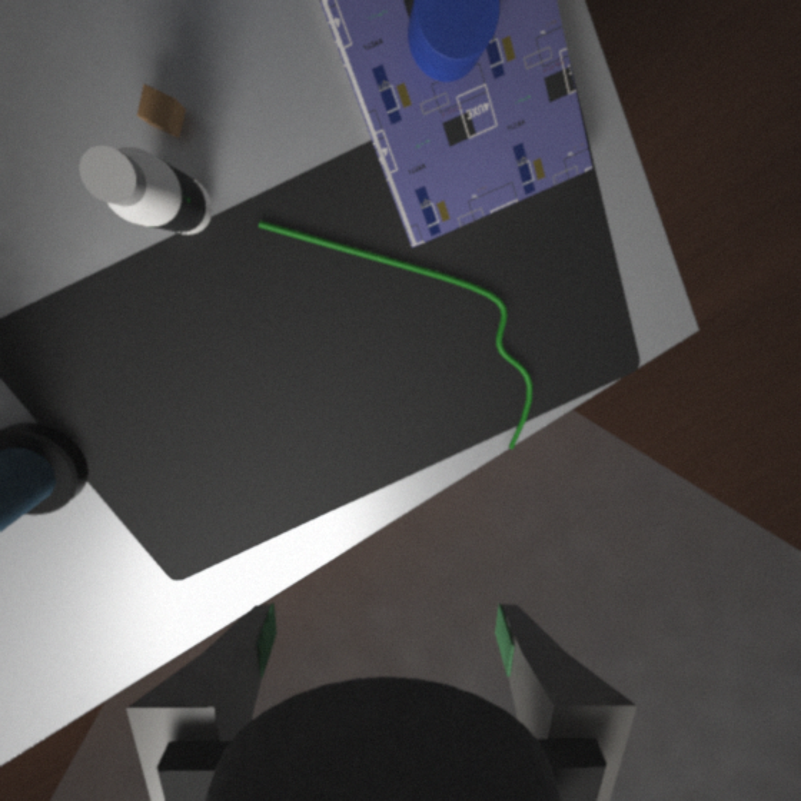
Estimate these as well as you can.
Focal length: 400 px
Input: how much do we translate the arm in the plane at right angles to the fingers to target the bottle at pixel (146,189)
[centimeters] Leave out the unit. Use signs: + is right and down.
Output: [-15.1, -16.1]
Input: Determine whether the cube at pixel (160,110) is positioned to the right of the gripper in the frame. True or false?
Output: False.
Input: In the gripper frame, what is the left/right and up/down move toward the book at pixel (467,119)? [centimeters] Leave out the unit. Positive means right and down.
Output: [6.3, -22.8]
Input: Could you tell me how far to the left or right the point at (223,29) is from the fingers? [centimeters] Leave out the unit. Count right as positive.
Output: -12.6
